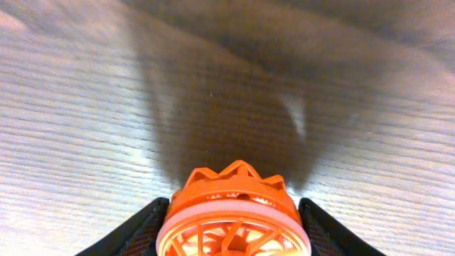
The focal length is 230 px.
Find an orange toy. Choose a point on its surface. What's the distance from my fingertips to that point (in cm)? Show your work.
Where the fingertips would meet: pixel (227, 210), depth ≈ 9.5 cm
Orange toy: pixel (232, 217), depth ≈ 6.8 cm
Ahead = object depth - fingertip depth = 6.8 - 9.5 = -2.7 cm
Right of the fingertips ≈ 0.2 cm
Down from the fingertips ≈ -0.8 cm
Distance = sqrt(ahead^2 + right^2 + down^2) = sqrt((-2.7)^2 + 0.2^2 + (-0.8)^2) = 2.8 cm
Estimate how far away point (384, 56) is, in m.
0.073
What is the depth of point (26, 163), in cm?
10.2
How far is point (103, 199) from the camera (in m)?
0.110
